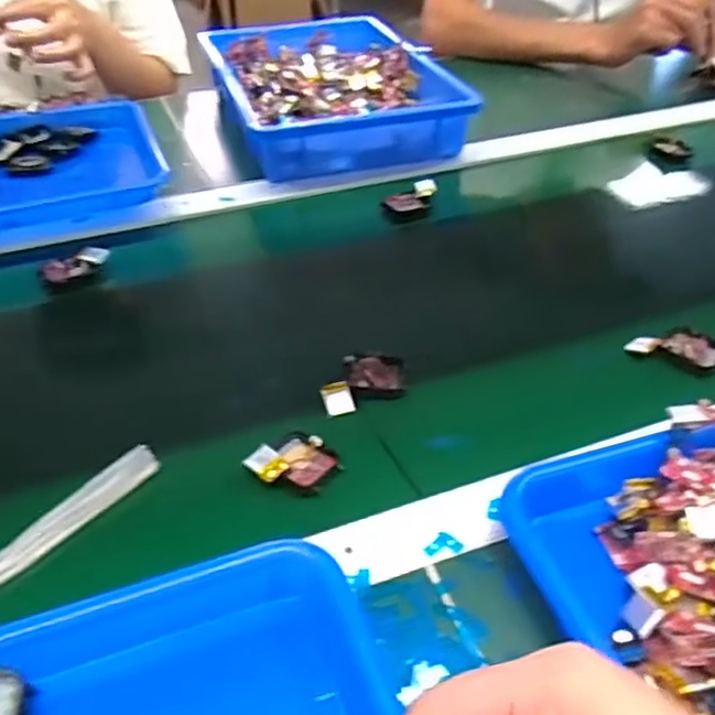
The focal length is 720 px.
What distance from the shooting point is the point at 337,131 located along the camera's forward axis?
71.1cm

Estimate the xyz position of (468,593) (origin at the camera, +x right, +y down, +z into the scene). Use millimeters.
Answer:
(59, 126, 380)

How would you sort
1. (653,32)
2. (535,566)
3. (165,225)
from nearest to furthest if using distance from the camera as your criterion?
1. (535,566)
2. (165,225)
3. (653,32)

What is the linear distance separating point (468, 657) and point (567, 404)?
21.3 cm

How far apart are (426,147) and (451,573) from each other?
1.615ft

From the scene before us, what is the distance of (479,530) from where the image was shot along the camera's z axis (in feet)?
1.337

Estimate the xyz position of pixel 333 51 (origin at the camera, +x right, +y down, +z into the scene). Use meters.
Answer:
(-0.032, -0.408, 0.959)

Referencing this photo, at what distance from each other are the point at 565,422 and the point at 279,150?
391 millimetres

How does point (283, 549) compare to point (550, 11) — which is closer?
point (283, 549)

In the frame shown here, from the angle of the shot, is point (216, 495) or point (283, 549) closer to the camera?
point (283, 549)

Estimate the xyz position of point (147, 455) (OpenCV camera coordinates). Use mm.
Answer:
(-132, 62, 448)

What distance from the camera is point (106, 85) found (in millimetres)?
899

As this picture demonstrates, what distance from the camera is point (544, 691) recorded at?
0.192 metres

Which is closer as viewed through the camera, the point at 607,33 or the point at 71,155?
the point at 71,155

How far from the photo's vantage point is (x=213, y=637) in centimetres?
35.0

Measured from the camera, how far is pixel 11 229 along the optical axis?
25.80 inches

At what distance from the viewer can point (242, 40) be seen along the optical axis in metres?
0.933

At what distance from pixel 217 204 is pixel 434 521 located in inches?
16.71

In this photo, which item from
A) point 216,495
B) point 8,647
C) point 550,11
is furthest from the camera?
point 550,11

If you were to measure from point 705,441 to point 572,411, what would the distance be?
0.321 feet

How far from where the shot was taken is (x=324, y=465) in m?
0.441

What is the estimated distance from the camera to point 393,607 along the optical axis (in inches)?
14.75

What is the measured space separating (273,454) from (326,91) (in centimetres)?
54.9
